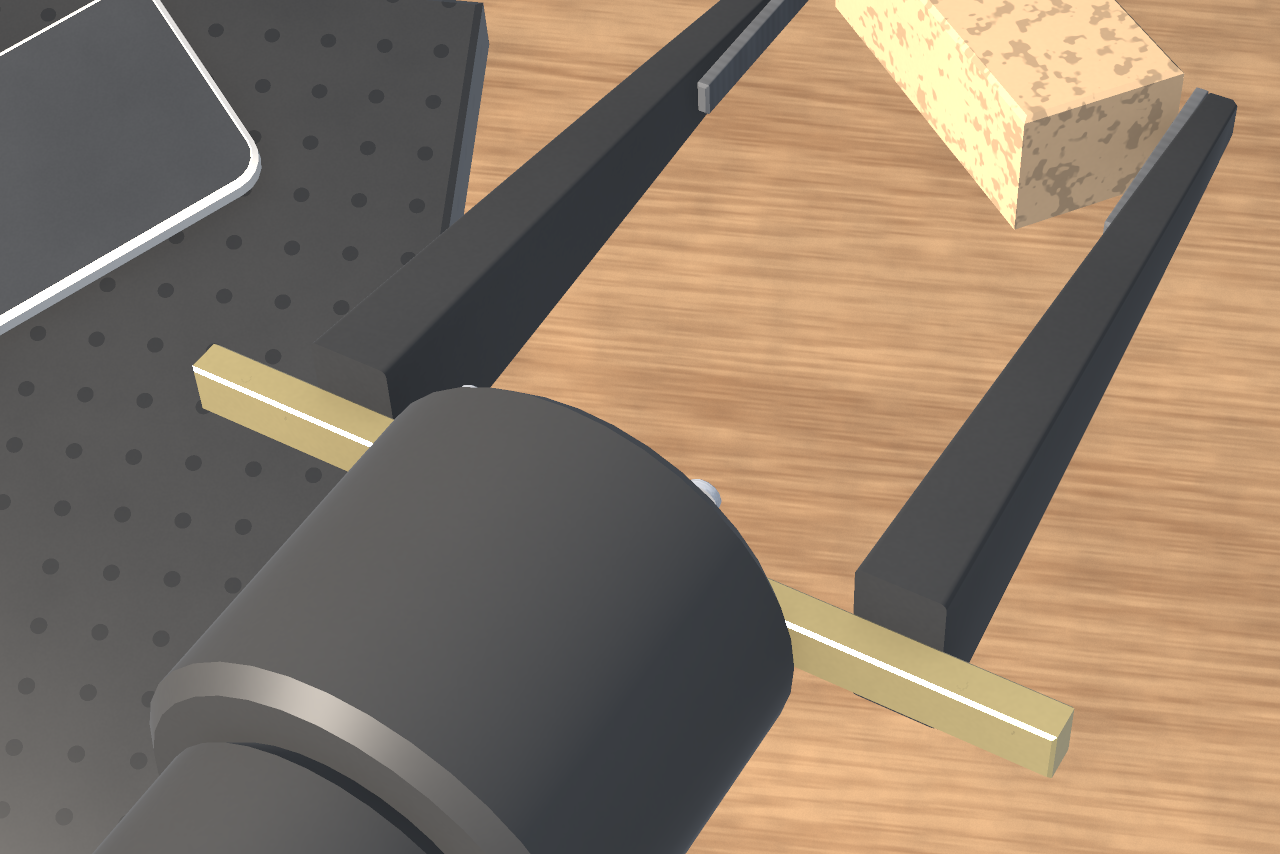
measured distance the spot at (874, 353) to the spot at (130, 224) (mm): 1049
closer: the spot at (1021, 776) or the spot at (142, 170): spot at (142, 170)
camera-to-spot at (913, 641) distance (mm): 311
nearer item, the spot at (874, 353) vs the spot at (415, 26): spot at (415, 26)
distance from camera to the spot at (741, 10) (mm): 401
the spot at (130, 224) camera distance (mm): 696
